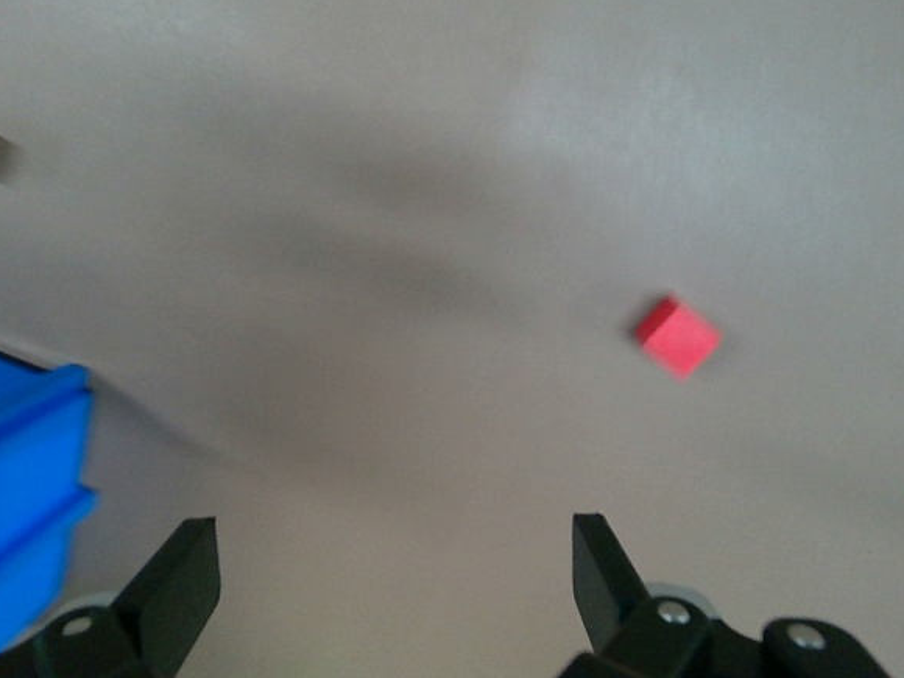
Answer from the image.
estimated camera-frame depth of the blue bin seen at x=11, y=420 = 16.9in
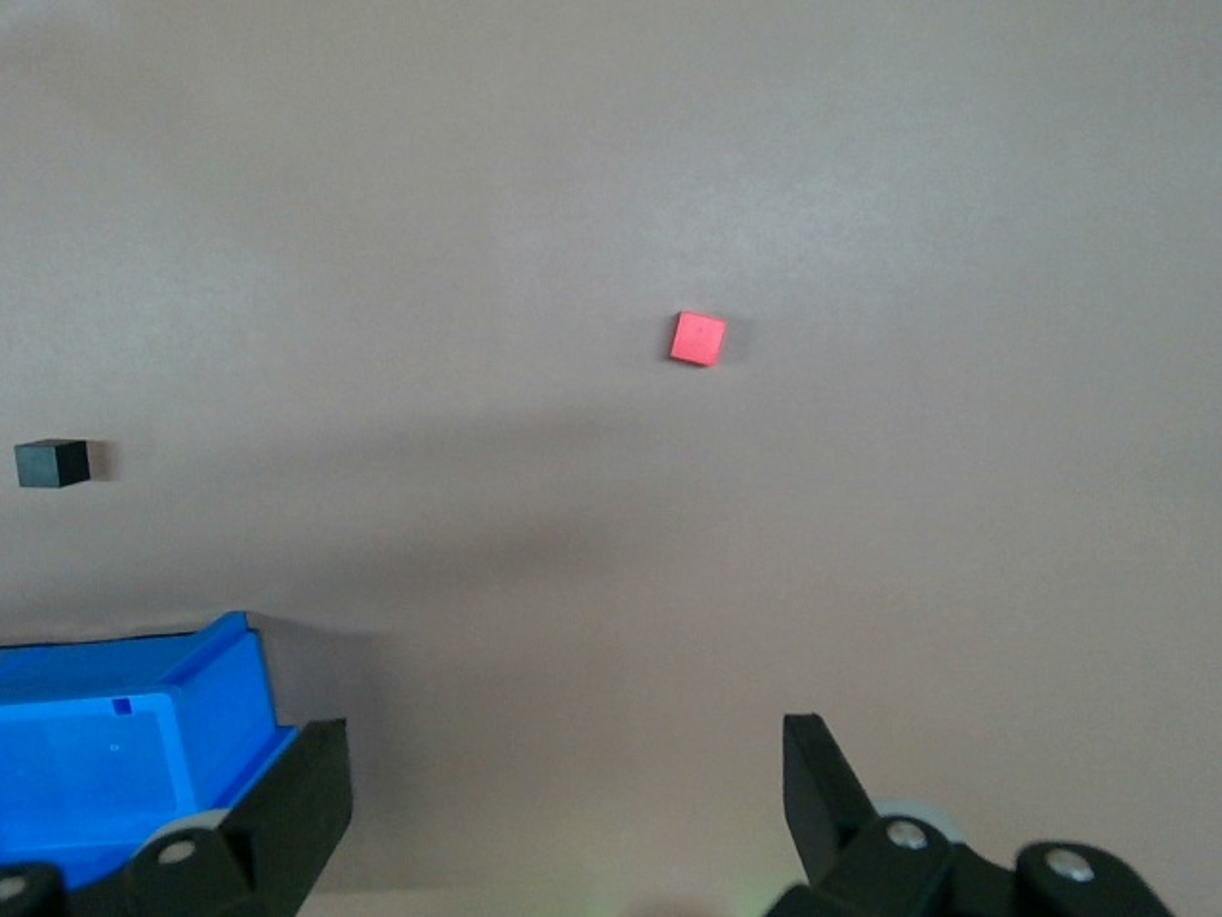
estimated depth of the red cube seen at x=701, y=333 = 22.0in
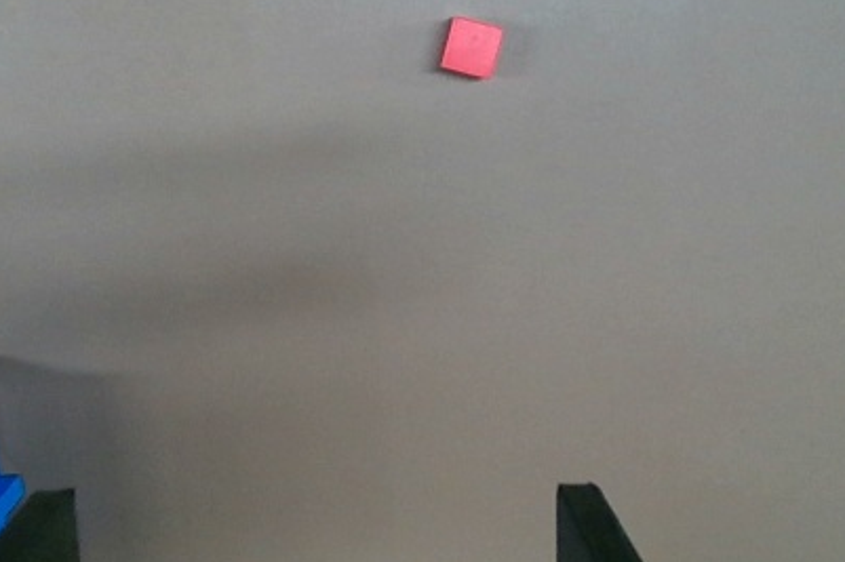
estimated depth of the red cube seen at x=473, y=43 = 21.6in
